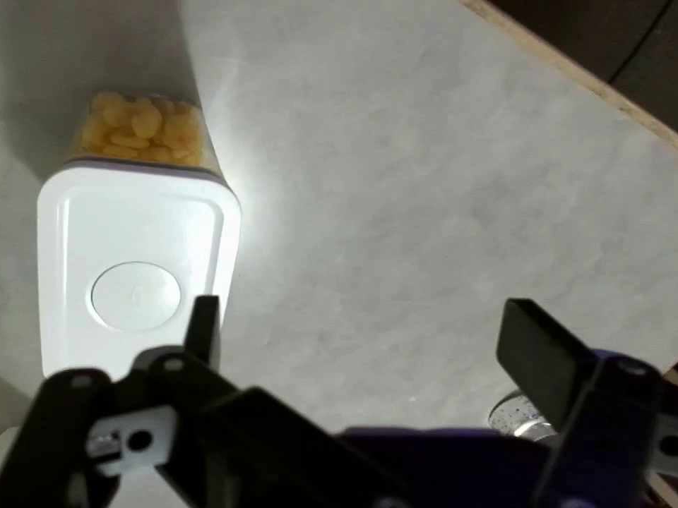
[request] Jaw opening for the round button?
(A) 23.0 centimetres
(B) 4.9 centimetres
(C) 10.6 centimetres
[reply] (B) 4.9 centimetres
